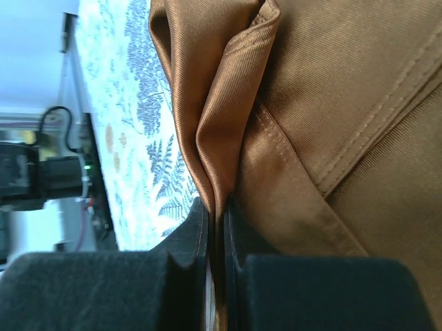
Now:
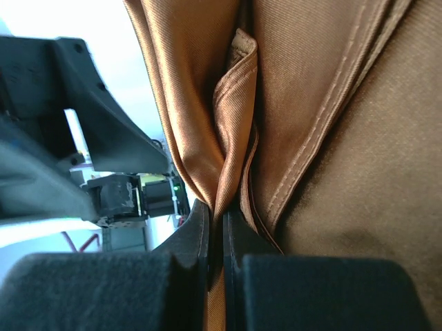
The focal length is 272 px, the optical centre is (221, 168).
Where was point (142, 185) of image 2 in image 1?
[41, 159]
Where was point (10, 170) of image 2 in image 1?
out of view
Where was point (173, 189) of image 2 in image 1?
[84, 168]
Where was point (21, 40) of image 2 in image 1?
out of view
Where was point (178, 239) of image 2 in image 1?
on the gripper
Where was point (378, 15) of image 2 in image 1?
out of view
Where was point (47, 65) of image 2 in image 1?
out of view
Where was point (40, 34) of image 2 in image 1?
out of view
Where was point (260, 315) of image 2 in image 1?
on the gripper
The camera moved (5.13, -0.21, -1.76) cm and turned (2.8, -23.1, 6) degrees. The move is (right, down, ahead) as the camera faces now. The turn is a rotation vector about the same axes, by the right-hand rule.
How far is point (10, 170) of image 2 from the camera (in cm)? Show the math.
Same point in image 1: out of view, so can't triangulate
Depth ≈ 13.5 cm
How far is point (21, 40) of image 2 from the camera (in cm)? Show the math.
Same point in image 1: out of view, so can't triangulate
Depth ≈ 17.3 cm
